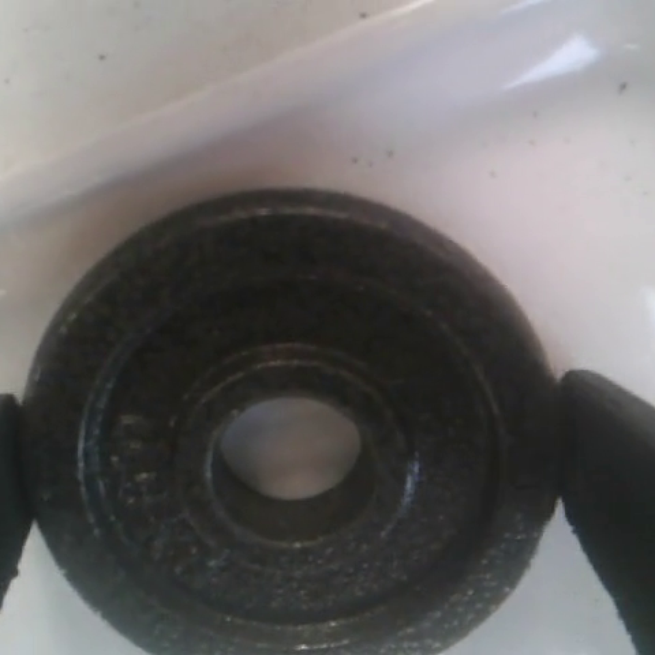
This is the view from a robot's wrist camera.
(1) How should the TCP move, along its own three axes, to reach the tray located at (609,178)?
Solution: right 5.8 cm / up 5.0 cm / forward 1.5 cm
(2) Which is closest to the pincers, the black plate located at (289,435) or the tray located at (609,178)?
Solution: the black plate
